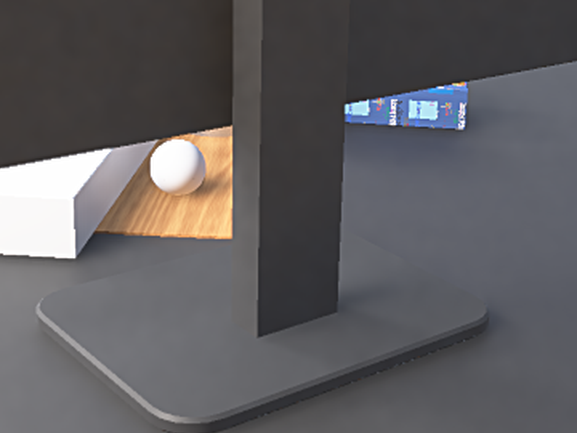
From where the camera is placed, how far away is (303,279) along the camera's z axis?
0.643 m

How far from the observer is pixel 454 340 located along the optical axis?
65.1 cm

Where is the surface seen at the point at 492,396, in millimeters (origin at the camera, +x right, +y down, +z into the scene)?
(105, 92, 602)

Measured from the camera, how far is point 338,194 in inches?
25.16

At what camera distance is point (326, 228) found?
2.104 ft

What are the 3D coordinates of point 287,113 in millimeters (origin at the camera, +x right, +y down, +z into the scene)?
(0, -53, 600)

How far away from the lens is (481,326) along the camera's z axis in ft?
2.173

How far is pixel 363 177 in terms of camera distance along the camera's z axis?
2.974 feet

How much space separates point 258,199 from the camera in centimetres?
60.7

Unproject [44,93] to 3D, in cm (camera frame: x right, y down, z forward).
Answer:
(-11.2, -5.6, 54.5)

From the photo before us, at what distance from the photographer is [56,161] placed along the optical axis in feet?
2.611

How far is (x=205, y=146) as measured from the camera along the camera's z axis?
3.152 feet
